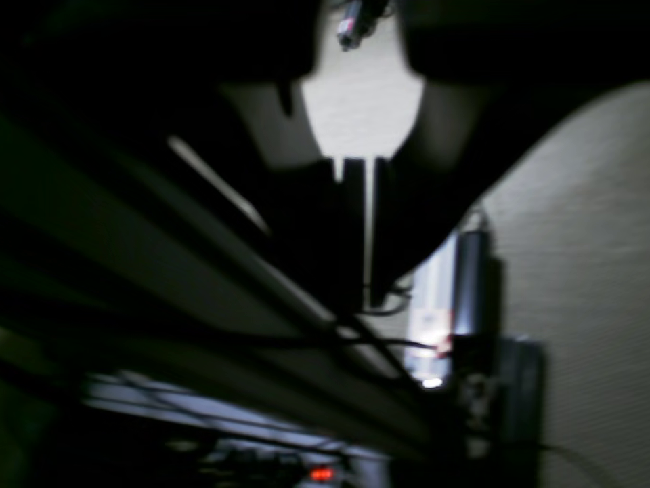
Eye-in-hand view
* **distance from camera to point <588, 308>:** 530 millimetres
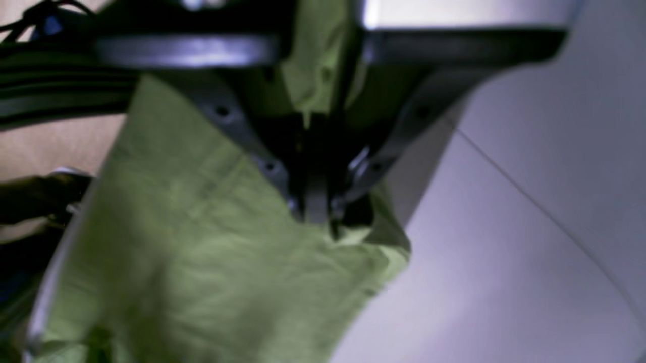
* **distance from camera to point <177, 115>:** 214 millimetres
